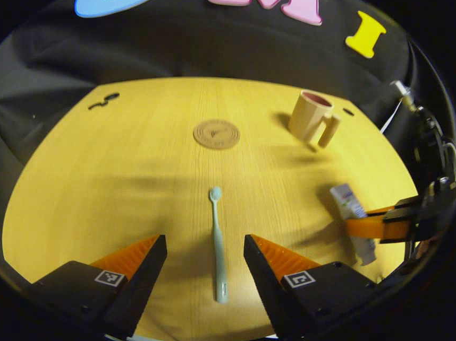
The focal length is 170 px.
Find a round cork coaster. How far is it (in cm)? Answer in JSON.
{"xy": [215, 133], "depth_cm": 33.2}
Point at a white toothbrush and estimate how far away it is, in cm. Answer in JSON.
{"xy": [215, 192], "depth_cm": 23.8}
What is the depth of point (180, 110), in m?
0.39
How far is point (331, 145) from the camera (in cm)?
32.5
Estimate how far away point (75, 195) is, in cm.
21.0
